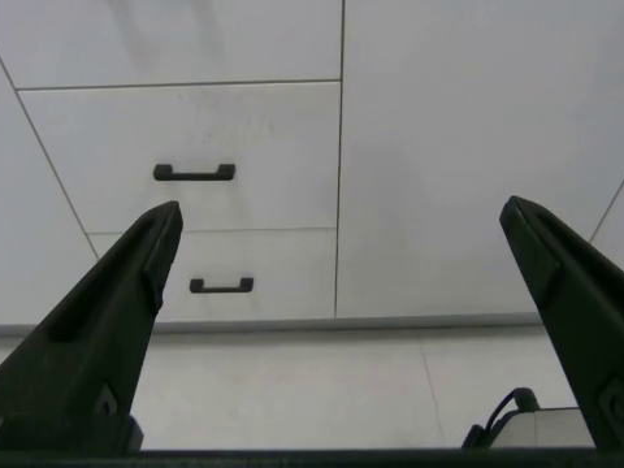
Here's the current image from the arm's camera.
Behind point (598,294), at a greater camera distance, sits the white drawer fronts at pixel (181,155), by 452 mm.
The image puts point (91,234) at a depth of 624 mm.
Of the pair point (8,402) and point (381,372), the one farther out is point (381,372).
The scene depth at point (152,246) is 107 mm.
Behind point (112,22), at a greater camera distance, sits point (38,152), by 97 mm.
